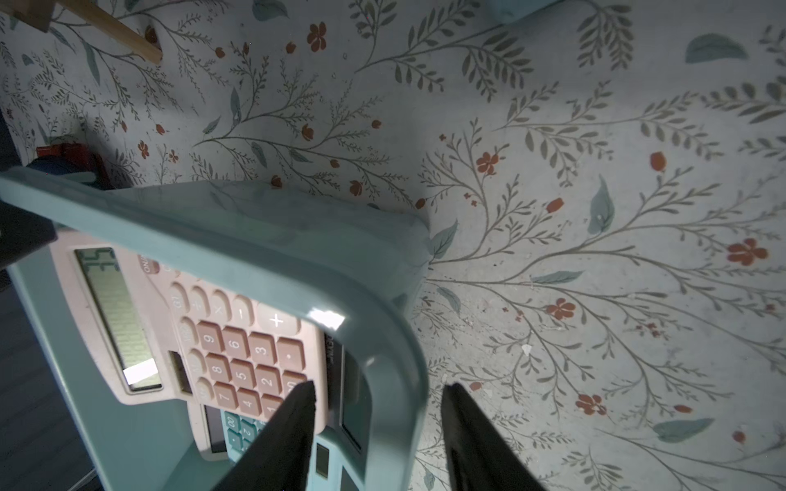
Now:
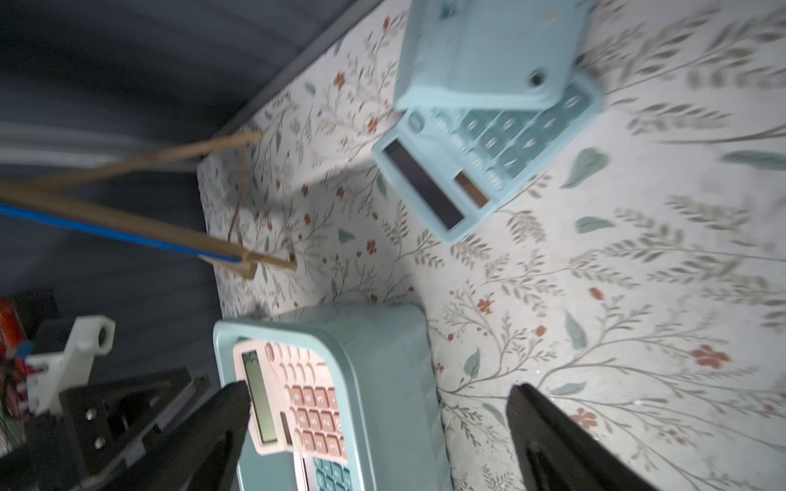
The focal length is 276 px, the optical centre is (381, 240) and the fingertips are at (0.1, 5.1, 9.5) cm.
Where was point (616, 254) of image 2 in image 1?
[720, 105]
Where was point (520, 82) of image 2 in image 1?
out of view
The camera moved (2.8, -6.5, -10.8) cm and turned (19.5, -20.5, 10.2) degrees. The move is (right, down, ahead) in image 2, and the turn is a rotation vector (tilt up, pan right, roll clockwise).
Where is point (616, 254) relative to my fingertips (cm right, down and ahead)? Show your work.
Same point in image 1: (720, 105)
Lens distortion: small
Corrected for the turn = (720, 105) rotated by (-19.5, 20.5, -10.2) degrees = (977, 58)
Disparity in x = 977 - 616 = 361 px
Pixels from centre = 977 - 381 = 596 px
Depth = (focal length × move right - pixels from centre × move ahead) / disparity = (276 × 2.8 - 596 × (-10.8)) / 361 = (772.8 - (-6436.8)) / 361 = 7209.6 / 361 = 20.0 cm
Right of the camera ≈ 17.2 cm
Down from the camera ≈ 1.0 cm
Offset = (right, down, depth) - fingertips = (17.2, 1.0, 20.0) - (0.1, 5.1, 9.5) = (17.1, -4.1, 10.5) cm
If I closed now, would that point be between the fingertips? no
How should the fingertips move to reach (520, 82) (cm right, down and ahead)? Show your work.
Same point in image 1: out of view, so can't triangulate
Depth by eye ≈ 19.3 cm
Right of the camera ≈ 9.8 cm
Down from the camera ≈ -10.3 cm
Offset = (right, down, depth) - fingertips = (9.8, -10.3, 19.3) - (0.1, 5.1, 9.5) = (9.7, -15.4, 9.8) cm
If I closed now, would that point be between the fingertips? no
